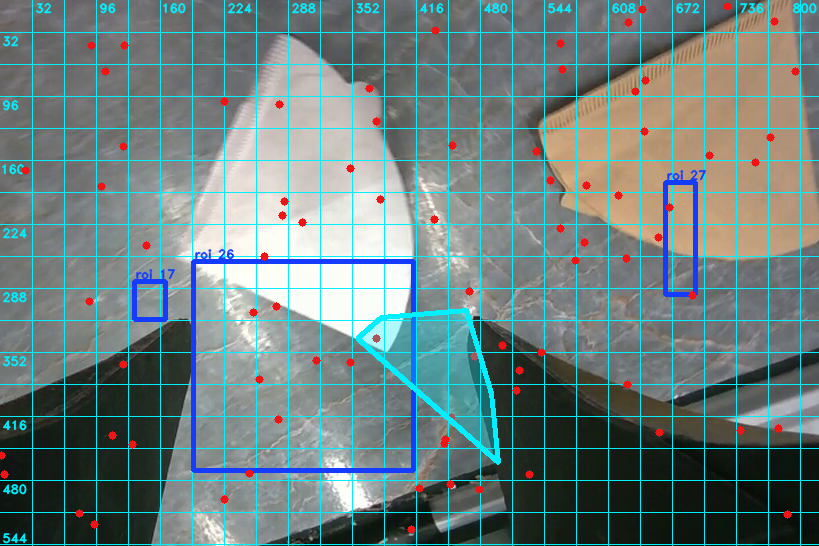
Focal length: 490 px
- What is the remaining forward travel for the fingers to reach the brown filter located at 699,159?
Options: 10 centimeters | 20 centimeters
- 10 centimeters
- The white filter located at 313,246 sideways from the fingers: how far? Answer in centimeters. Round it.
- 1 centimeter left
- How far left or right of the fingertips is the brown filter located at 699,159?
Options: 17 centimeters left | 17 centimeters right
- 17 centimeters right
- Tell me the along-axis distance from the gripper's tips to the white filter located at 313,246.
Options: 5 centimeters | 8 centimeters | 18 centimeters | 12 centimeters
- 8 centimeters
